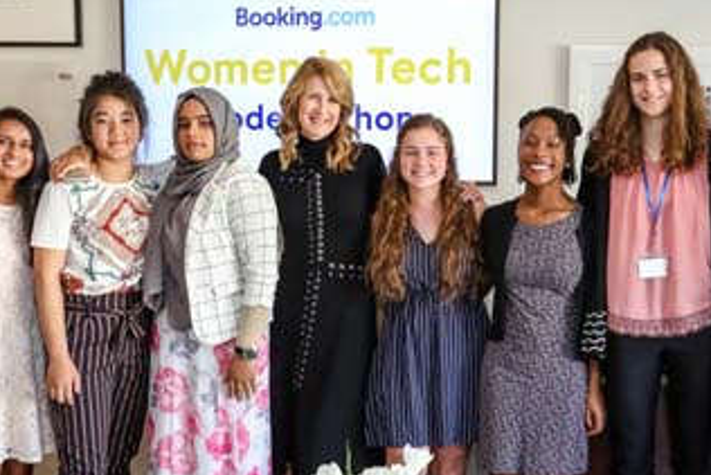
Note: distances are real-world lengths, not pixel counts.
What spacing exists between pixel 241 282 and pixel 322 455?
1.75 ft

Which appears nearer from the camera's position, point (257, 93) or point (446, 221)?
point (446, 221)

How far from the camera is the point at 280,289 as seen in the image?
109 inches

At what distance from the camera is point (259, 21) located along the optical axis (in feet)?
12.3

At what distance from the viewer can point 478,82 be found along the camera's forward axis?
3.63 m

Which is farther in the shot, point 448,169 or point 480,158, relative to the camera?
point 480,158

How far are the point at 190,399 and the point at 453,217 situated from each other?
0.87m

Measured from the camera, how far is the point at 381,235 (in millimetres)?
2656

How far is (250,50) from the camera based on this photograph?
12.4 feet

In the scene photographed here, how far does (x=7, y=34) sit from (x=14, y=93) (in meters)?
0.22

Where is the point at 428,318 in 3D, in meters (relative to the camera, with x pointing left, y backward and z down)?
(-0.20, -2.68, 0.22)

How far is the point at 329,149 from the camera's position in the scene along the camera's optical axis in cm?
274

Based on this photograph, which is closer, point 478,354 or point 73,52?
point 478,354

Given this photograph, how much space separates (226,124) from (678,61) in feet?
3.91

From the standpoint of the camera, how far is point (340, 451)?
2737 mm

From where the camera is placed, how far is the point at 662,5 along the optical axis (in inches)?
138

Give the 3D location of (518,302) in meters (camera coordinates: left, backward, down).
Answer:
(-0.44, -2.62, 0.18)

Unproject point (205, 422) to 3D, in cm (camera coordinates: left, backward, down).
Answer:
(40, -269, 50)

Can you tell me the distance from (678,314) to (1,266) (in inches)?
70.9

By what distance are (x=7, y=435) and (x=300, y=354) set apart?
0.82 metres

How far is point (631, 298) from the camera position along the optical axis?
8.37 feet
